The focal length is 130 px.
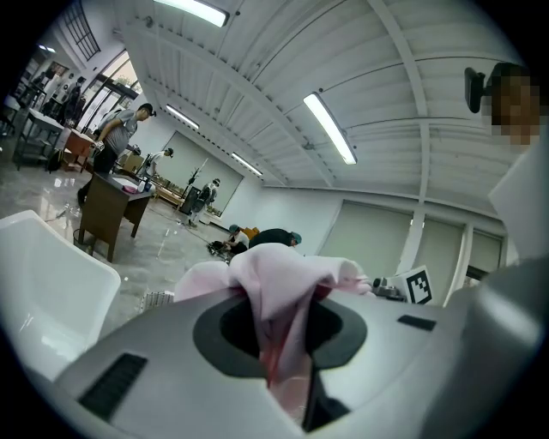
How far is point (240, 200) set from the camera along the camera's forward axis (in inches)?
194.90

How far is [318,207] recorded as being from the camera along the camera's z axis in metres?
3.286

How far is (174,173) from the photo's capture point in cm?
383.7

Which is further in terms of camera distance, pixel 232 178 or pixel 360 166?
pixel 232 178

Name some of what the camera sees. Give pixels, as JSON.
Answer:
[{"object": "pink cloth", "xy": [279, 295]}]

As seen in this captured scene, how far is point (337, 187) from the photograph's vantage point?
111.16 inches

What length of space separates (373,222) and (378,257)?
2.335ft

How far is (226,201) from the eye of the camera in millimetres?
4911

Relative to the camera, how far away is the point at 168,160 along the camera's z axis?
142.56 inches

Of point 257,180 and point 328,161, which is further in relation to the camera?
point 257,180

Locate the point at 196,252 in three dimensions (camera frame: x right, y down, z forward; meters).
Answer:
(-1.492, 0.662, 2.210)

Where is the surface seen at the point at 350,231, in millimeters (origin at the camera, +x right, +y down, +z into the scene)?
(1610, 278, 2494)

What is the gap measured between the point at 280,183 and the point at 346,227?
2.914 meters

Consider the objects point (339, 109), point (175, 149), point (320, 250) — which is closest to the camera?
point (339, 109)

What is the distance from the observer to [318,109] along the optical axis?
1171 millimetres

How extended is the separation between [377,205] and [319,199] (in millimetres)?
1478

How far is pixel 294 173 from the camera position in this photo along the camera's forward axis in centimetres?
381.2

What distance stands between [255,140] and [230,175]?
83.87 inches
